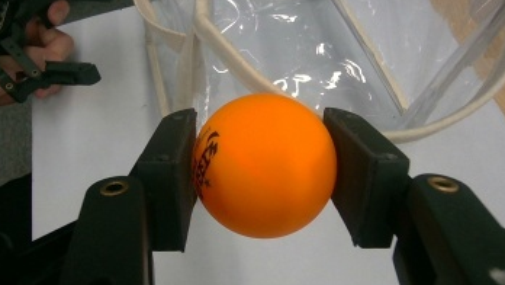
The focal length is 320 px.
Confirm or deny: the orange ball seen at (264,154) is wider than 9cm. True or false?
False.
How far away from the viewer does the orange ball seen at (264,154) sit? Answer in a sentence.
Looking through the camera, the orange ball seen at (264,154) is about 8.4cm away.
